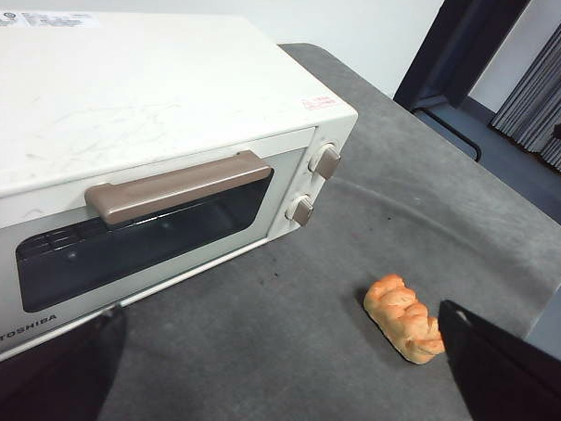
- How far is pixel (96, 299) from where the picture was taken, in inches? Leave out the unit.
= 14.1
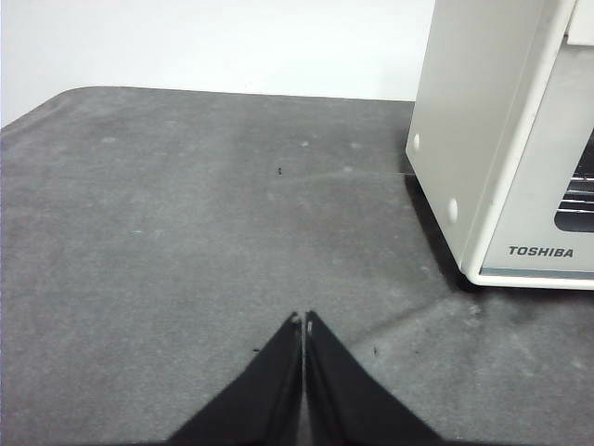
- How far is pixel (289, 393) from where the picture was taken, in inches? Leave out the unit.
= 3.4
